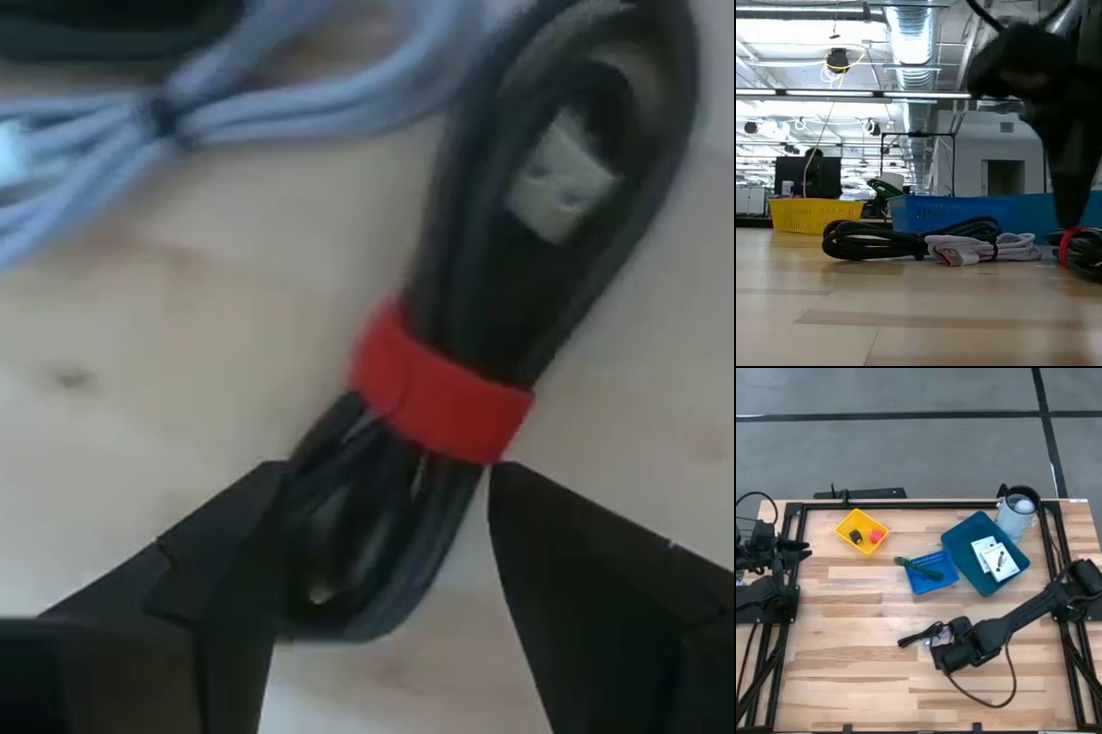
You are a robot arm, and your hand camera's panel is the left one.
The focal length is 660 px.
Query: Could you estimate how far the red strap seen at <386, 378> is from the camera? Round it. Tell me briefly.
Result: Approximately 4 inches.
Query: wrist view, fingers at the red strap seen at <386, 378>, up or down? Answer in a sentence.
Result: It has to go up to point at the red strap seen at <386, 378>.
